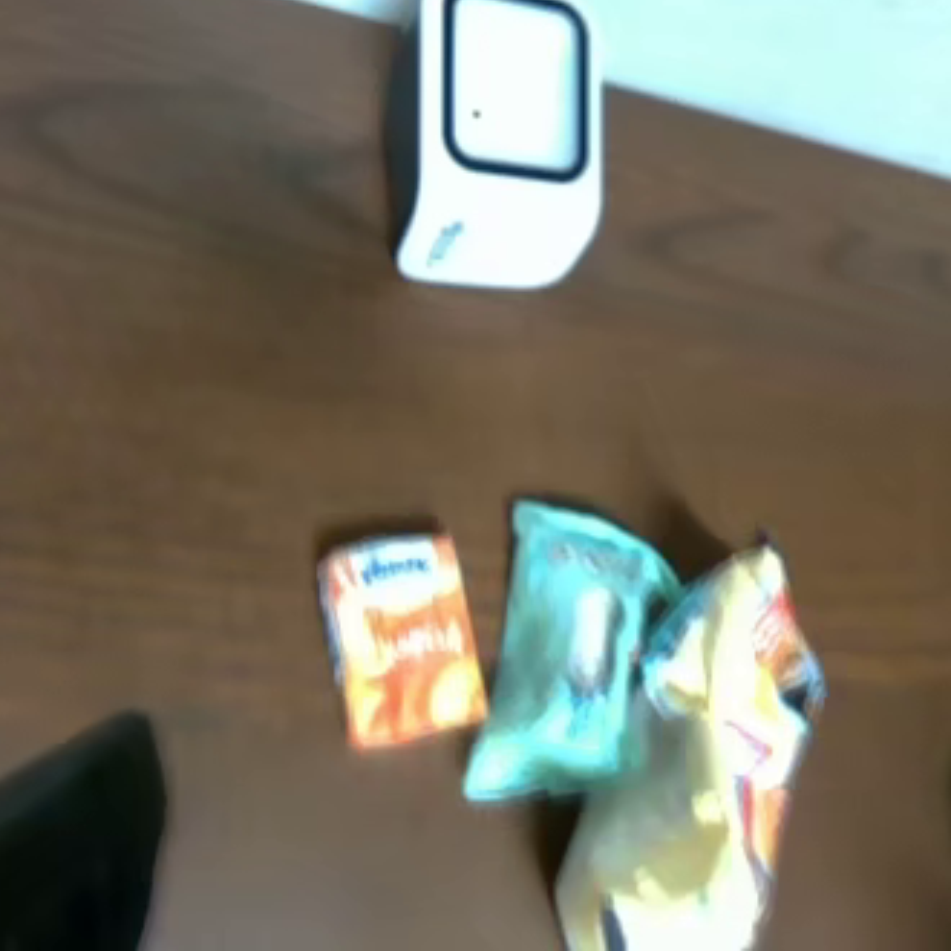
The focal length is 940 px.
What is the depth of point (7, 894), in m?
0.071
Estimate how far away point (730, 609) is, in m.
0.368
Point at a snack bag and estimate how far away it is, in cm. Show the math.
Pixel: (589, 577)
Opposite edges: (551, 790), (600, 520)
Size in the image = √((600 − 551)² + (790 − 520)²) = 274 px
Actual size ≈ 11.3 cm
Distance from the camera = focal length × actual size / size in the image = 940 × 11.3 / 274 = 38.8 cm
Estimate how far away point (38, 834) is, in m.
0.074
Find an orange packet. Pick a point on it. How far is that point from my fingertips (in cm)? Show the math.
Where the fingertips would meet: pixel (545, 765), depth ≈ 9.5 cm
Orange packet: pixel (390, 586), depth ≈ 36.0 cm
Forward = object depth − fingertip depth = 36.0 − 9.5 = 26.5 cm
Right of the fingertips ≈ -6.2 cm
Down from the fingertips ≈ 2.5 cm
Distance = √(forward² + right² + down²) = √(26.5² + (-6.2)² + 2.5²) = 27.3 cm
